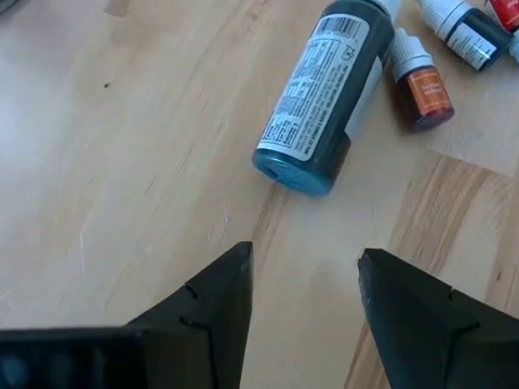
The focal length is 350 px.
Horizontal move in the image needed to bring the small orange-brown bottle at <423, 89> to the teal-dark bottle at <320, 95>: left.
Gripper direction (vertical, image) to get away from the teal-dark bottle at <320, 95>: down.
